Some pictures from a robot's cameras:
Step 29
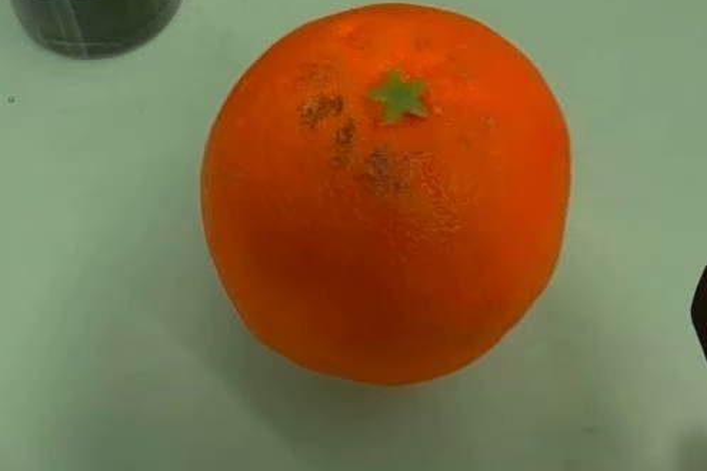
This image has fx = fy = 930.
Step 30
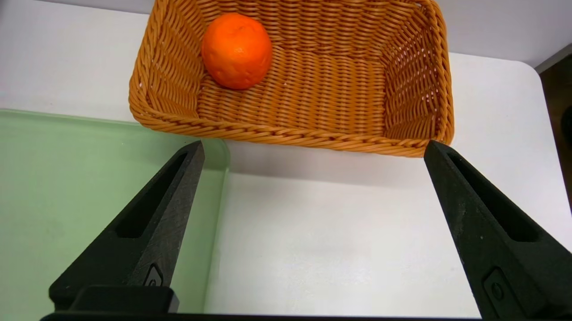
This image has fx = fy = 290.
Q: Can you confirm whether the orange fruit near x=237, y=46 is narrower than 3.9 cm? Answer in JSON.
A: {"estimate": false}
